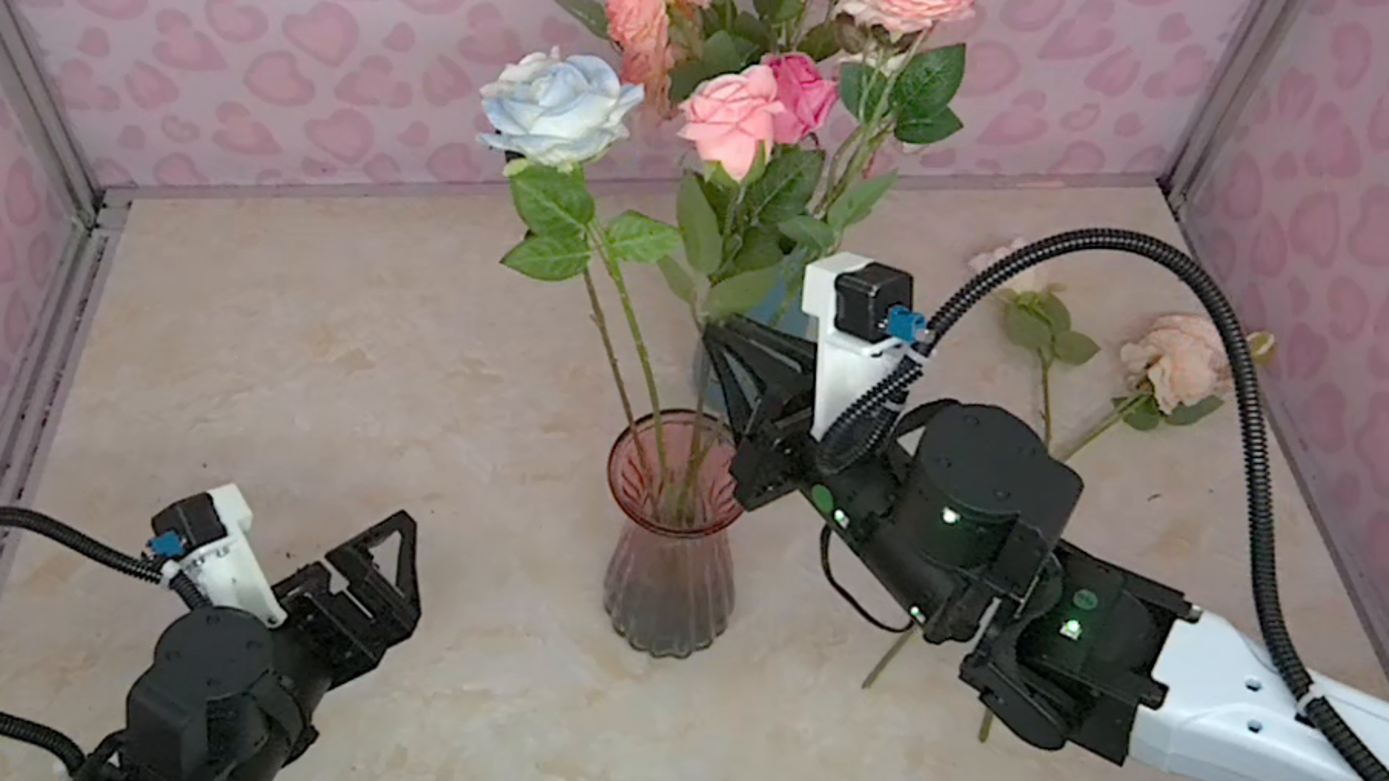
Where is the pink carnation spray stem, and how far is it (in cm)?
(644, 6), 76.3 cm
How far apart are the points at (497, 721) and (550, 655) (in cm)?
6.6
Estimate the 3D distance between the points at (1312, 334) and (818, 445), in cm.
72.9
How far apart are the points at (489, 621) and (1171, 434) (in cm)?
63.3
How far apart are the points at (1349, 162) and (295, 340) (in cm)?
97.3
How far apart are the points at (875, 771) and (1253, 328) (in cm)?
63.9
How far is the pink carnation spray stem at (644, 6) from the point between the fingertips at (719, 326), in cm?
22.8
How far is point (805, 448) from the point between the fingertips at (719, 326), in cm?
10.4
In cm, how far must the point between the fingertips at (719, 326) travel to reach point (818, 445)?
10.8
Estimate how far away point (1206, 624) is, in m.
0.519
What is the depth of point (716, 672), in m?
0.900
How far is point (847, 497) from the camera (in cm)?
58.6
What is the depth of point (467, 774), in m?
0.853
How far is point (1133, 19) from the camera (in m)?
1.114
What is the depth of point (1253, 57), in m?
1.109
